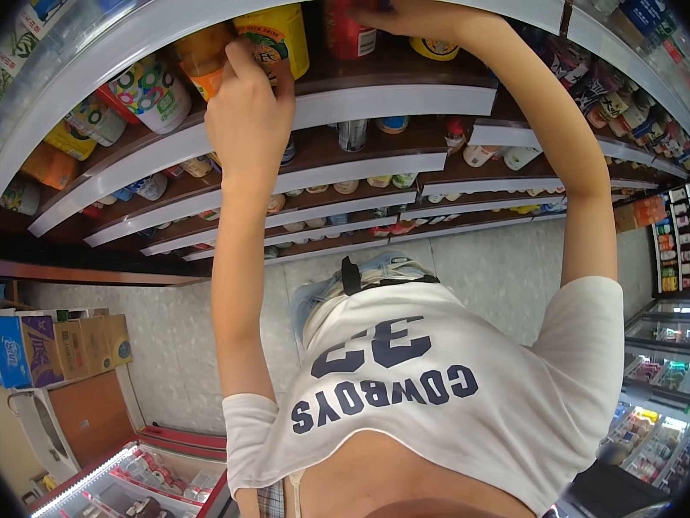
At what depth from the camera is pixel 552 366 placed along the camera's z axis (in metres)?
0.15

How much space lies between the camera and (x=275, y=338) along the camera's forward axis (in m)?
1.49

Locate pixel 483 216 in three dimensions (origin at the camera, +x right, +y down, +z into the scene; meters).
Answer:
(0.769, -0.234, 1.325)

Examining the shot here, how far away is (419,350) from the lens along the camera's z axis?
0.23 metres

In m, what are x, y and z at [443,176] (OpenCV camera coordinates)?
(0.277, -0.231, 0.687)

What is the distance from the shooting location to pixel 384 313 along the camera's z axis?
33.7 cm

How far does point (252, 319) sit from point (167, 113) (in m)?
0.26

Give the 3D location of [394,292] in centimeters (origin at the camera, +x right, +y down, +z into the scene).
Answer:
(7.1, 4.8, 37.5)

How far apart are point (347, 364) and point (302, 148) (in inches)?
14.14

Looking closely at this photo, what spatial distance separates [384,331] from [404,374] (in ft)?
0.26

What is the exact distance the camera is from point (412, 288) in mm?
376

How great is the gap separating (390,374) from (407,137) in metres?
0.41

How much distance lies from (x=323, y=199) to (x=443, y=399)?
0.61m

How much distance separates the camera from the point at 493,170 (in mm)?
684

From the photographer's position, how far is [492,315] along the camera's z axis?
4.721 ft

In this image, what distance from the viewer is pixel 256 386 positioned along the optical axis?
0.27 meters

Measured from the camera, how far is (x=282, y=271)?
4.768 ft

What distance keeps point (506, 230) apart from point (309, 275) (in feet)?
4.15
